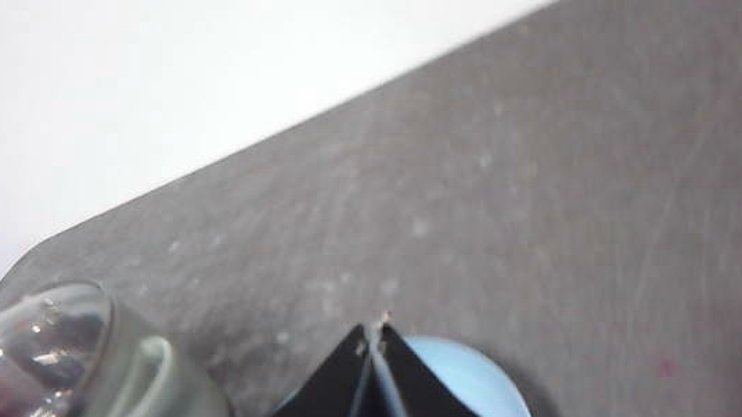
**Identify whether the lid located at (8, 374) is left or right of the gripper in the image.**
From the hand's current position, the lid located at (8, 374) is to the left.

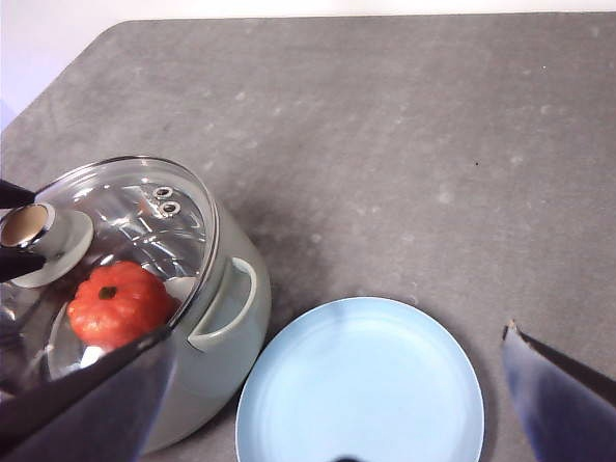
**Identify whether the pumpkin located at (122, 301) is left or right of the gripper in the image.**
From the hand's current position, the pumpkin located at (122, 301) is to the left.

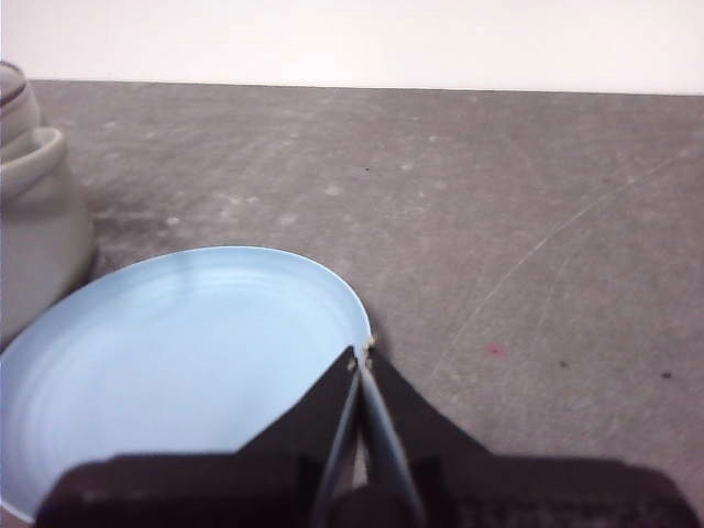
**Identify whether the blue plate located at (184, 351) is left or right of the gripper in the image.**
From the hand's current position, the blue plate located at (184, 351) is to the left.

